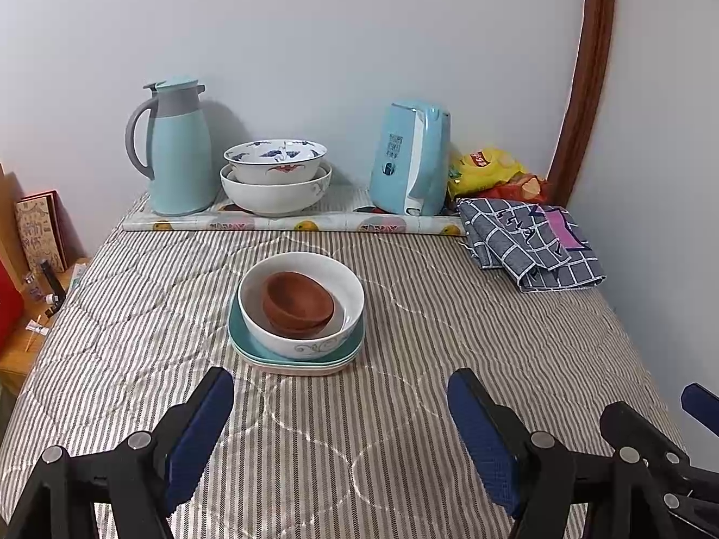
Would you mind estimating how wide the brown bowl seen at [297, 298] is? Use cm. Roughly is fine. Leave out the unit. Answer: 7
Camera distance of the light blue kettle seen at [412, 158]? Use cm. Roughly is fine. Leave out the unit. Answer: 52
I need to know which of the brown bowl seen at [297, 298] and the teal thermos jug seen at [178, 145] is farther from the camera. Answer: teal thermos jug
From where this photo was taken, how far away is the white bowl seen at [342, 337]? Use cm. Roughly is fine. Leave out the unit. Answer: 31
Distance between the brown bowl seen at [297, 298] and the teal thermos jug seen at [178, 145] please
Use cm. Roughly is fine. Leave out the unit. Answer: 36
